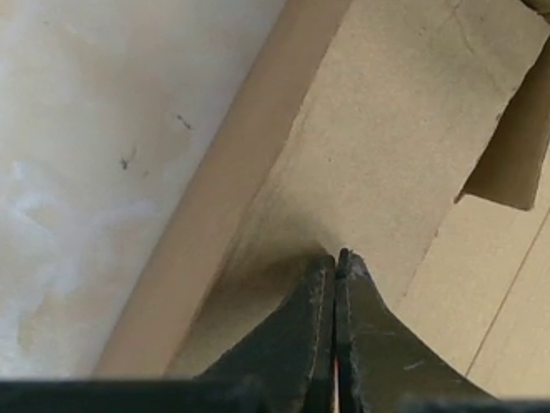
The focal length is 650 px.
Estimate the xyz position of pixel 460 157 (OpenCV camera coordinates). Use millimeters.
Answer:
(45, -12, 153)

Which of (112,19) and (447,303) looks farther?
(447,303)

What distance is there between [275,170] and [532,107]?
7.0cm

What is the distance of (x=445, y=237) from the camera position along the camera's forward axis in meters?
0.259

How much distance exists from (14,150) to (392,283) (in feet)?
0.416

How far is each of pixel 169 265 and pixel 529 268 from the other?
0.159 m

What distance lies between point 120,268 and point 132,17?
0.083m

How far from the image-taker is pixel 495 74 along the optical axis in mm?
151

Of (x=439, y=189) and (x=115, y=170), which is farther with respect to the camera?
(x=115, y=170)

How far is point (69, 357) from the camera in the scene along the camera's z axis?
0.226 meters

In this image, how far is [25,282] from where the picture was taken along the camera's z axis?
21.8 centimetres

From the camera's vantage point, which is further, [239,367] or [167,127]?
[167,127]

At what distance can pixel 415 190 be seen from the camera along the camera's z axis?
0.152 metres

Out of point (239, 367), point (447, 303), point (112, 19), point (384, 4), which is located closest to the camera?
point (239, 367)

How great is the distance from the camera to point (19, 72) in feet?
0.673

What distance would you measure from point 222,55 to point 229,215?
0.279 ft

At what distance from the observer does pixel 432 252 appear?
259 mm

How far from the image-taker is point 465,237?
0.261 meters

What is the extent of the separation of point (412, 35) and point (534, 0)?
33 mm

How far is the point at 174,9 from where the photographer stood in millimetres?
214

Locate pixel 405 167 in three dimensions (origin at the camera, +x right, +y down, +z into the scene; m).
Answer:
(0.031, -0.009, 0.150)

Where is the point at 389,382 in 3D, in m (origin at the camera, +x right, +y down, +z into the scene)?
(0.014, 0.021, 0.078)

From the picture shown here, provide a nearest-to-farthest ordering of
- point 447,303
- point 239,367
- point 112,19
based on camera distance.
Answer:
point 239,367 → point 112,19 → point 447,303
